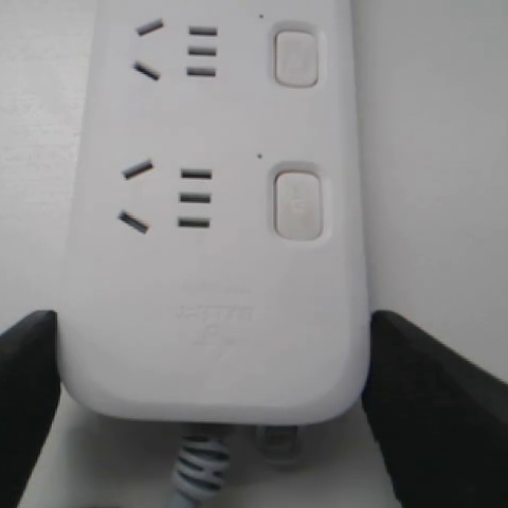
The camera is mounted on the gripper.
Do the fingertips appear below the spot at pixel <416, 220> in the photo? Yes.
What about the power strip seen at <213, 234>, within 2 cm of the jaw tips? No.
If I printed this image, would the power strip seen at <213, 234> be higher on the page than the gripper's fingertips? Yes.
